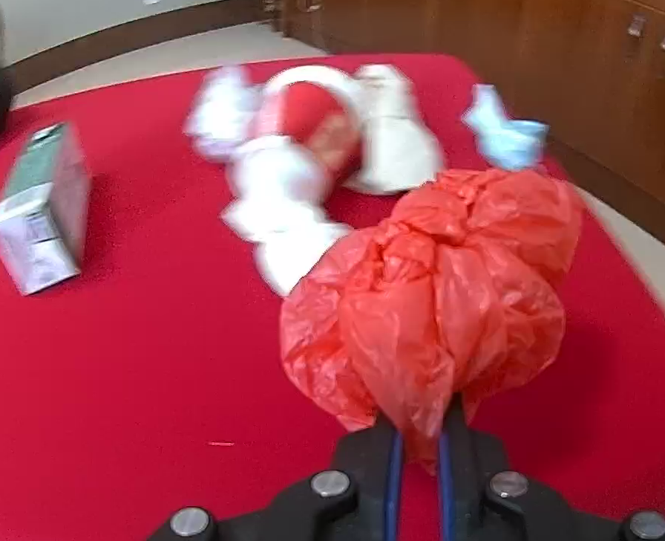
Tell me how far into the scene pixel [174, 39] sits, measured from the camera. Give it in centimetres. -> 237.3 centimeters from the camera.
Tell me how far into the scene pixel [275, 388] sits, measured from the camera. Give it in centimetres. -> 18.4 centimeters from the camera.
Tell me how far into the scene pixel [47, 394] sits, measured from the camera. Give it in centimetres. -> 18.2 centimeters from the camera.
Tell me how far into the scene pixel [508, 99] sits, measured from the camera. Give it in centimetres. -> 120.8 centimeters from the camera.
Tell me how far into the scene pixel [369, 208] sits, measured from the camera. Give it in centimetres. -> 27.2 centimeters from the camera.
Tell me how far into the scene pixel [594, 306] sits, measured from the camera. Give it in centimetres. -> 20.5 centimeters from the camera.
